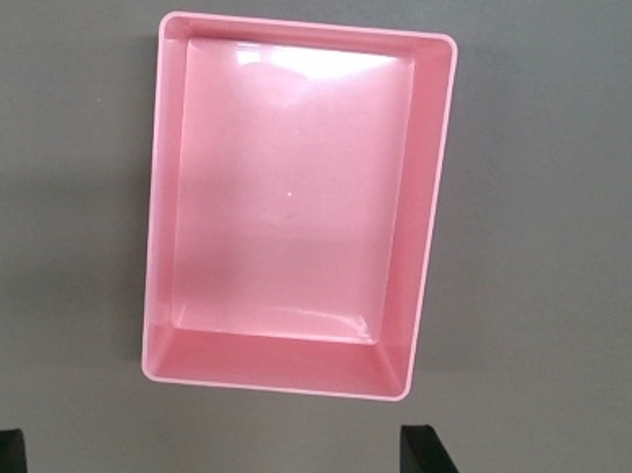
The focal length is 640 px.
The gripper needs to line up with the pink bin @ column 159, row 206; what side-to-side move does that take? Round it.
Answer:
That's 7 cm left.
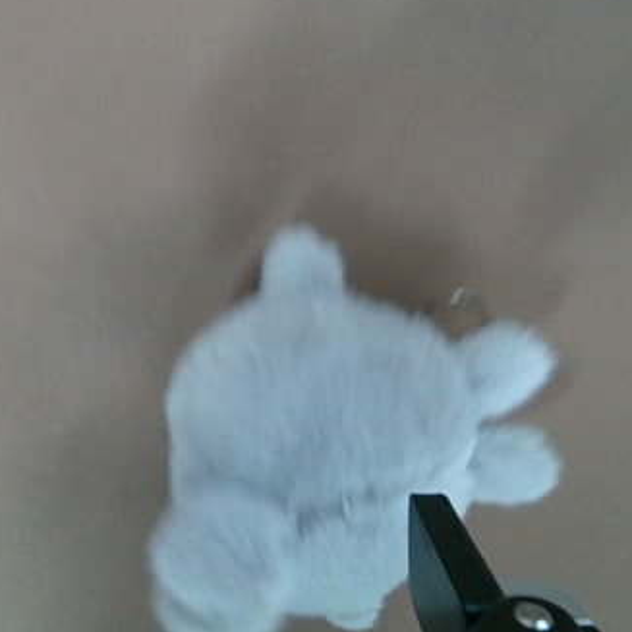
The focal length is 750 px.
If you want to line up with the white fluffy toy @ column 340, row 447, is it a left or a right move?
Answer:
That's right.
